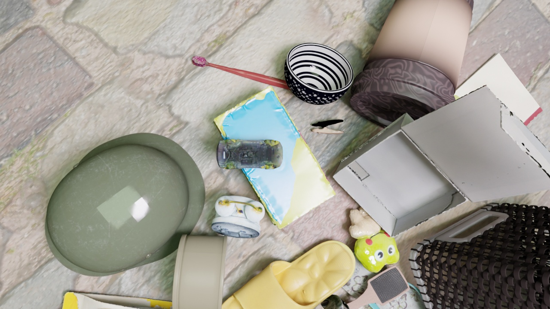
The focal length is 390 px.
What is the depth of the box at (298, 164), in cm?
68.8
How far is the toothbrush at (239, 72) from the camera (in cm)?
71.2
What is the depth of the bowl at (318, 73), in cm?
69.7
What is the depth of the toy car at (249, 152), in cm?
62.8
